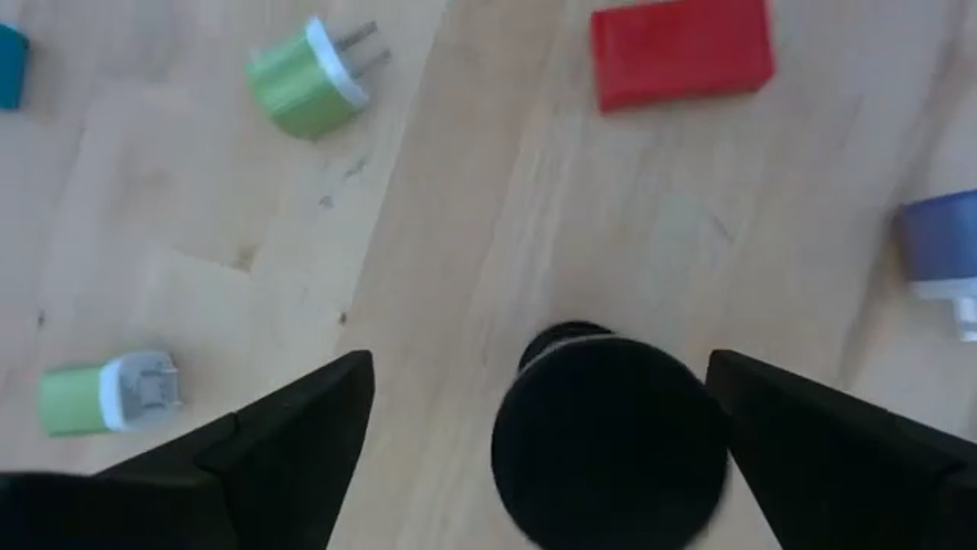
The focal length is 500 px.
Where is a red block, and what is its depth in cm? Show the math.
Location: (680, 48)
Edges: (593, 62), (767, 38)
Size in pixels = √((767 - 593)² + (62 - 38)²) = 176 px
Real size ≈ 5.9 cm
Depth = focal length · real size / size in pixels = 500 · 5.9 / 176 = 16.8 cm
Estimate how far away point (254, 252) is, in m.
0.201
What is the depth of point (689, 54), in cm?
17.0
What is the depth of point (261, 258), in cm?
20.1
